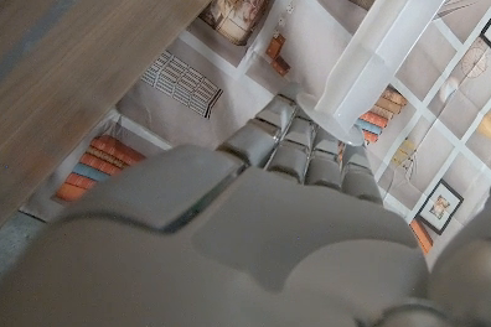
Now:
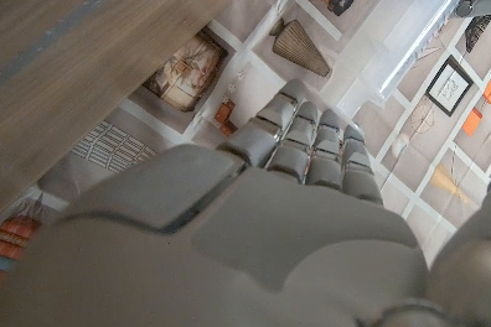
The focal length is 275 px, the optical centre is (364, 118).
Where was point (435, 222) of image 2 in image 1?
[479, 171]
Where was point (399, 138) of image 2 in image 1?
[448, 82]
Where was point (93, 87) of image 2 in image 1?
[158, 10]
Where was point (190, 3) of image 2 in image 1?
out of view
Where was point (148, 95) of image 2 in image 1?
[204, 27]
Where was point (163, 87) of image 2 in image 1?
[217, 19]
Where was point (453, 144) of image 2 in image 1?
out of view
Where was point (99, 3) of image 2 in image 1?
out of view
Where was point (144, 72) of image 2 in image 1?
[200, 1]
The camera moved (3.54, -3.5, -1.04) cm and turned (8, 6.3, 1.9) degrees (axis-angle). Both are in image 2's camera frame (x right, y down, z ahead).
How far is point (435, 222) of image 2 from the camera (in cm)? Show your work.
Match in image 1: (479, 171)
Lens distortion: small, but non-square pixels can throw off triangulation
Depth by eye: about 71.6 cm
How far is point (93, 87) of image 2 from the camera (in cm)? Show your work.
Match in image 1: (158, 10)
Lens distortion: small, but non-square pixels can throw off triangulation
Depth by eye: about 34.9 cm
